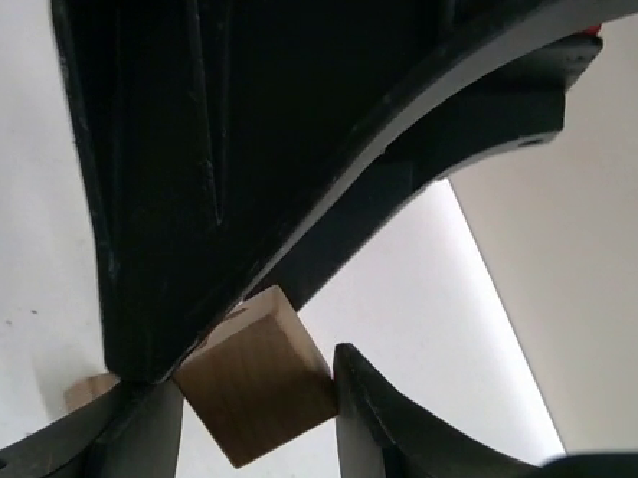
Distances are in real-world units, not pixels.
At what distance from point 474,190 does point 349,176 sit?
0.57 meters

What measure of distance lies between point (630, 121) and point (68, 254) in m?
0.47

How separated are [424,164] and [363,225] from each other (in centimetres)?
2.7

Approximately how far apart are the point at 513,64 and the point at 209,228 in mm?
103

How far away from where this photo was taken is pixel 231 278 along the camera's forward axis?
102 millimetres

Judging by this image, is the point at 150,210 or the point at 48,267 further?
the point at 48,267

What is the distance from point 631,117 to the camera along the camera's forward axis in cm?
51.5

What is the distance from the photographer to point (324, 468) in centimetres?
42.9

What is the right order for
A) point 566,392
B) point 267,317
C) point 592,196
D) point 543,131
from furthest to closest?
1. point 566,392
2. point 592,196
3. point 543,131
4. point 267,317

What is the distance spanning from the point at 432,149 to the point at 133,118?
107 mm

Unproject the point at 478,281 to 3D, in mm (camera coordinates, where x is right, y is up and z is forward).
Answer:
(171, -47, 624)

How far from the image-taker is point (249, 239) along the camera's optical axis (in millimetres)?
101

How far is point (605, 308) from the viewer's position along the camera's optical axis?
558 mm

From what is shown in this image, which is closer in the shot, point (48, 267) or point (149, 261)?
point (149, 261)

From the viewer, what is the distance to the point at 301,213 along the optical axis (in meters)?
0.10

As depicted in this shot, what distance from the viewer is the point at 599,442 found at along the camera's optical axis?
0.58 metres

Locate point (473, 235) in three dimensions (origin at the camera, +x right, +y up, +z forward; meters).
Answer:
(0.170, 0.003, 0.646)

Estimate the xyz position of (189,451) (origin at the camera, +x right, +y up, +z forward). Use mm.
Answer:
(-88, -144, 372)

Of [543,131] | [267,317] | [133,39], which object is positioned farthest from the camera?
[543,131]

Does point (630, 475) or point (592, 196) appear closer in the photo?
point (630, 475)

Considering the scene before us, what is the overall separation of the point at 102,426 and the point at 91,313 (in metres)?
0.30

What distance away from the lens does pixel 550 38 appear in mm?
95

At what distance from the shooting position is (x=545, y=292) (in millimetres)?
599
